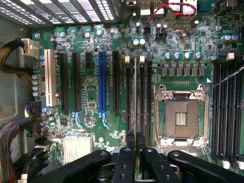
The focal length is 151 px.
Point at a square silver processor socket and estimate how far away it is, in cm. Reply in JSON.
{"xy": [182, 114], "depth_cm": 22.1}
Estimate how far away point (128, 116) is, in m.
0.228
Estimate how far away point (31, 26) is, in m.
0.232
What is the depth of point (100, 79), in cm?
22.5
